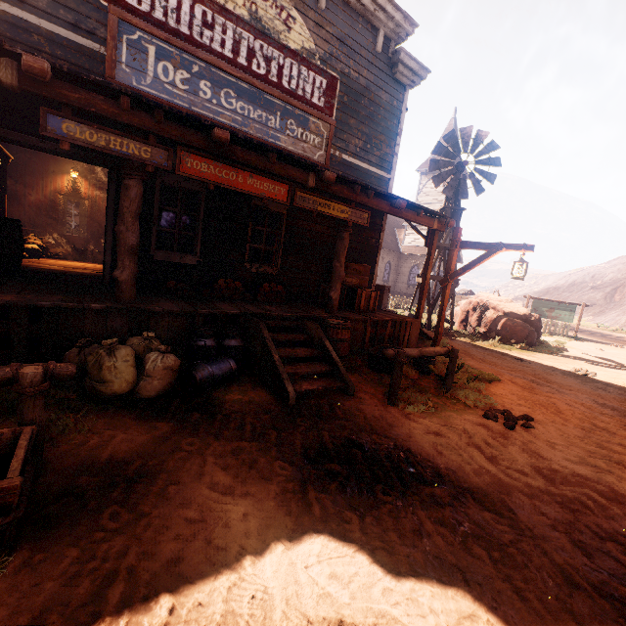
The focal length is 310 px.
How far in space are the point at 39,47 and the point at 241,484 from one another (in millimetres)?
7038

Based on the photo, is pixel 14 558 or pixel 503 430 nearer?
pixel 14 558

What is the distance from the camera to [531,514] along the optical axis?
293cm

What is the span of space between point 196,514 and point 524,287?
79082 millimetres

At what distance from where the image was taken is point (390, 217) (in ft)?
124

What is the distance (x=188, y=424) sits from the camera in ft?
11.8

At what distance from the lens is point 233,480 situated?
279 centimetres

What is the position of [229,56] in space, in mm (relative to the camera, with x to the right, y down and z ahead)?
(-1715, -5265, 6418)

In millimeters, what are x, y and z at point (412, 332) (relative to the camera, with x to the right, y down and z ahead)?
(2736, 526, 8625)

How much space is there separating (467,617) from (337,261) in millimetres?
5710

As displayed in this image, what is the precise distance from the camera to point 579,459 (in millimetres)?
4152

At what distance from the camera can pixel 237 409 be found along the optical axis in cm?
414

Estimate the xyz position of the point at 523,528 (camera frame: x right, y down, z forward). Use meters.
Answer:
(1.85, 1.89, 2.74)

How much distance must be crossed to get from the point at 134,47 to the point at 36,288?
374 centimetres

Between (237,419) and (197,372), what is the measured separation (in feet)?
3.06

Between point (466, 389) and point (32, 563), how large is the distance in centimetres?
613

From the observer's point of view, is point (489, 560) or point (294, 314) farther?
point (294, 314)

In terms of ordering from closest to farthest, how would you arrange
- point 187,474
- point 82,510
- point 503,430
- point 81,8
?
point 82,510 → point 187,474 → point 503,430 → point 81,8

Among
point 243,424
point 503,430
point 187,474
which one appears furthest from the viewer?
point 503,430

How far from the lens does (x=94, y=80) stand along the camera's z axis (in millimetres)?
3621

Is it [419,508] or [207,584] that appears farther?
[419,508]

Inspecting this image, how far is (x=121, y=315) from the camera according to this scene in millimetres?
4578

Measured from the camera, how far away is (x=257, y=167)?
5.12 meters
